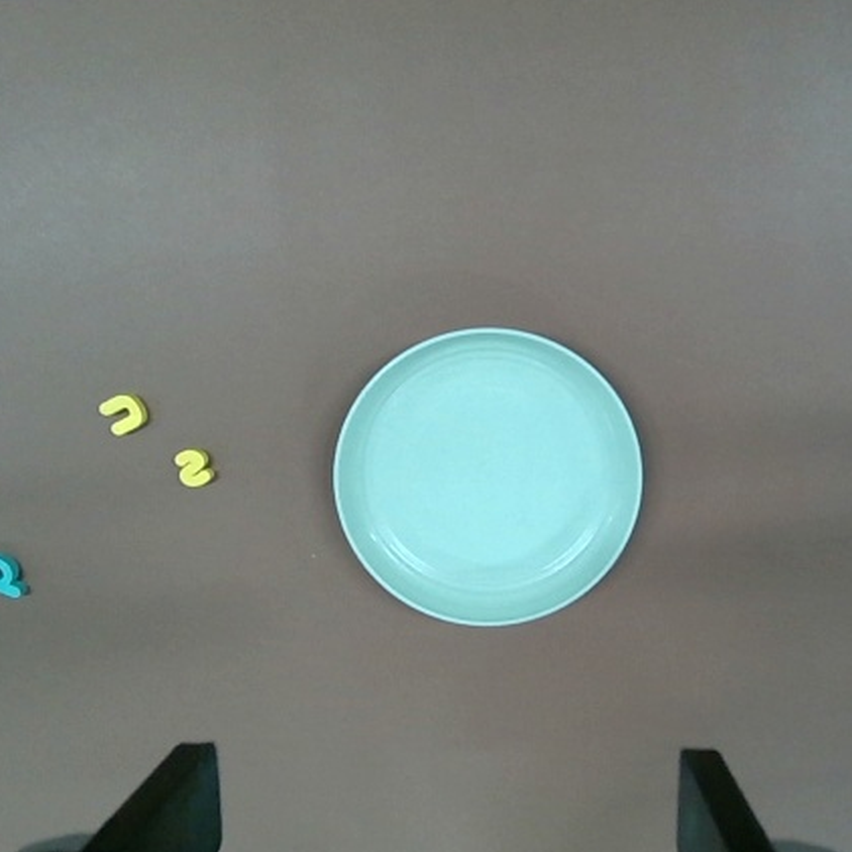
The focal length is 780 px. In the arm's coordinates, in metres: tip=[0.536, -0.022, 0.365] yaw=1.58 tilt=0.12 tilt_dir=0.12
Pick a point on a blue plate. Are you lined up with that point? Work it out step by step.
Blue plate: at (487, 469)
Spot straight below the gripper: (478, 446)
Gap right in the picture ≈ 0.006 m
Gap up in the picture ≈ -0.016 m
Picture right, in the arm's axes = (cos(yaw), sin(yaw)) = (cos(1.58), sin(1.58)) = (-0.009, 1.000)
Picture up, in the arm's axes = (-sin(yaw), cos(yaw)) = (-1.000, -0.009)
Move = gap right × picture right + gap up × picture up = 0.006 × (-0.009, 1.000) + (-0.016) × (-1.000, -0.009) = (0.016, 0.006) m
Goal = tip + move = (0.536, -0.022) + (0.016, 0.006) = (0.552, -0.016) m
Length of the move = √(0.016² + 0.006²) = 0.017 m
Lined up (within 0.02 m)? 0.017 < 0.02, so yes
